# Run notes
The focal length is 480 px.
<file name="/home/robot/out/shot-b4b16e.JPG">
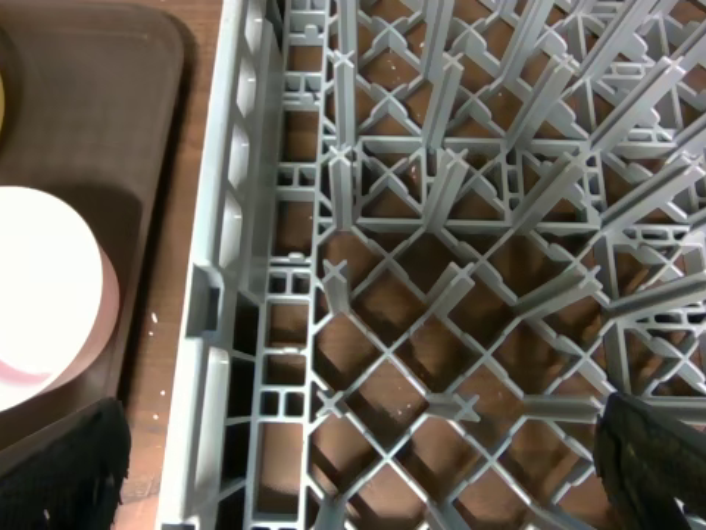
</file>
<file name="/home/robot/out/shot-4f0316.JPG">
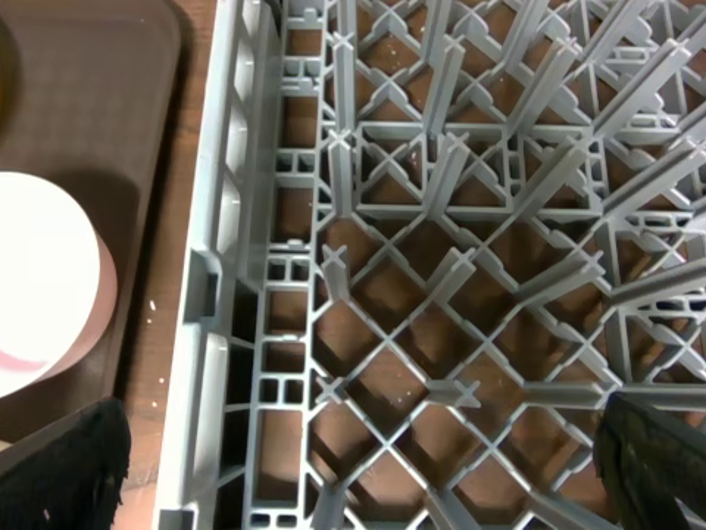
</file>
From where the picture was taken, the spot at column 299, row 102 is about thirty-one centimetres away.
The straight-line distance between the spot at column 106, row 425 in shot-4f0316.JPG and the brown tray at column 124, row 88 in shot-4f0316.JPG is thirty centimetres.
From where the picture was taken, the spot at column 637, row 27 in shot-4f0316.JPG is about thirty-one centimetres away.
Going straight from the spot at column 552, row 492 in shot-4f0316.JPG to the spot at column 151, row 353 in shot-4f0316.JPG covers twenty-three centimetres.
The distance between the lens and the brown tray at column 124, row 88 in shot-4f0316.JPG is thirty-two centimetres.
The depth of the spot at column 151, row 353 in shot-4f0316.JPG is twenty-eight centimetres.
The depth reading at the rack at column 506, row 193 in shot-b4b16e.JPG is twenty-nine centimetres.
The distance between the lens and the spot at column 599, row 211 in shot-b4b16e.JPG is twenty-nine centimetres.
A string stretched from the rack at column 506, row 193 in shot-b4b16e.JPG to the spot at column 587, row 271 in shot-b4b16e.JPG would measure six centimetres.
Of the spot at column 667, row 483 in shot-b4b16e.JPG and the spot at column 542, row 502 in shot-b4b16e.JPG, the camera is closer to the spot at column 667, row 483 in shot-b4b16e.JPG.
